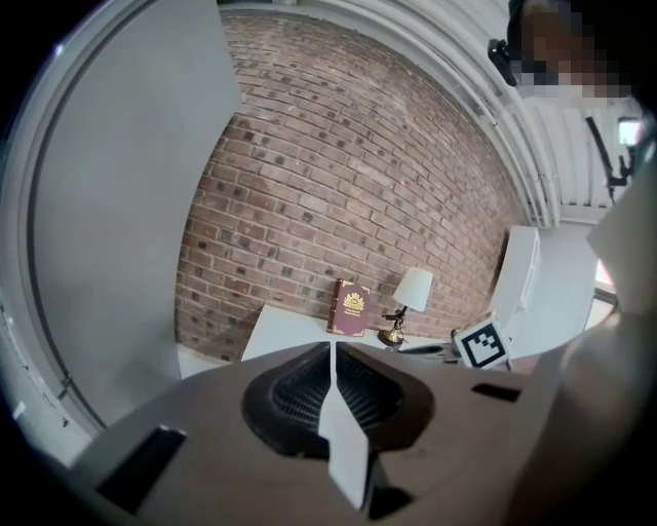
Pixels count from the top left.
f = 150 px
What's the depth of pixel 233,211 in this frame?

That's 52 cm.

Work out how far pixel 249,275 is from the camera's viewpoint.

The depth is 59 cm.

Am I right that pixel 393,193 is closer to the camera than pixel 277,178, or not?

no

Taking depth into account, what's the distance between pixel 344,293 and pixel 200,266?

Best guess: 61 cm.

Out of pixel 344,293 and pixel 448,320, which is closer in?

Pretty sure it's pixel 344,293.

How far does the camera sit from pixel 200,266?

Its depth is about 53 cm.

